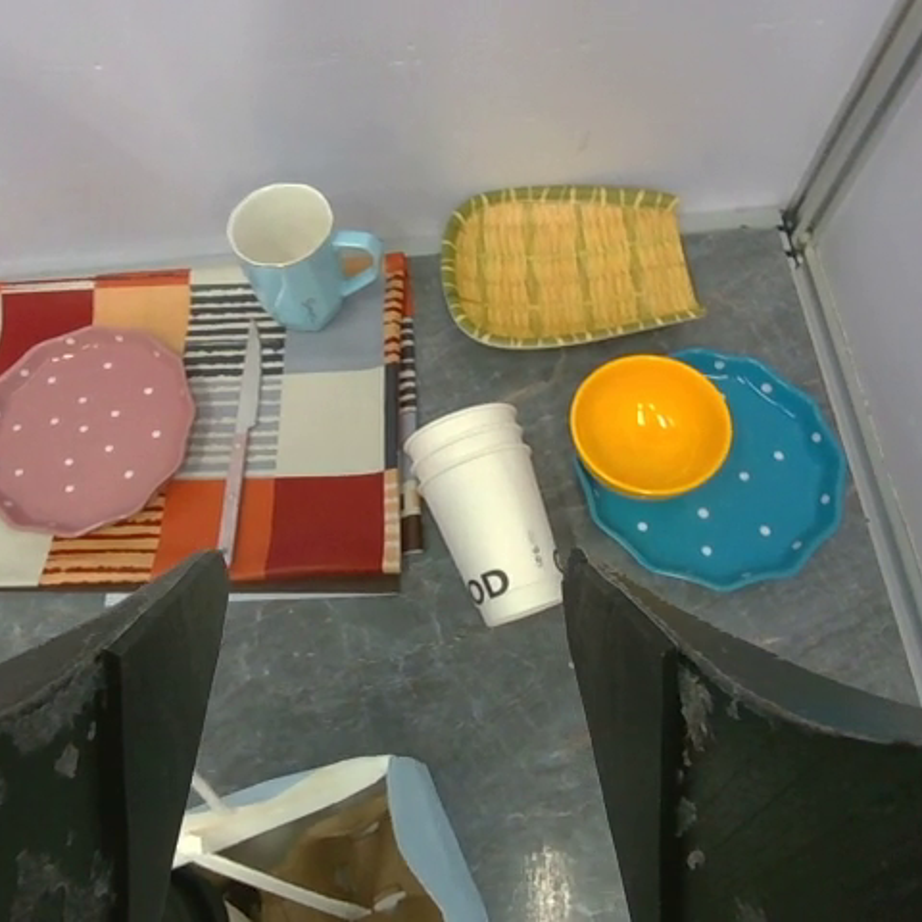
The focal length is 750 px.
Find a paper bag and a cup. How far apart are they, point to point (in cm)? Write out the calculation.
Paper bag: at (344, 840), depth: about 47.1 cm
Cup: at (285, 241), depth: about 61.3 cm
Gap in the image plane: about 42.3 cm
Depth gap = 61.3 - 47.1 = 14.2 cm
Total distance = sqrt(gap in the image plane^2 + depth gap^2) = sqrt(42.3^2 + 14.2^2) = 44.6 cm
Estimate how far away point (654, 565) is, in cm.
54.3
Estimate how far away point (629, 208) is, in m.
0.67
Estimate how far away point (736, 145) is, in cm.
63.7
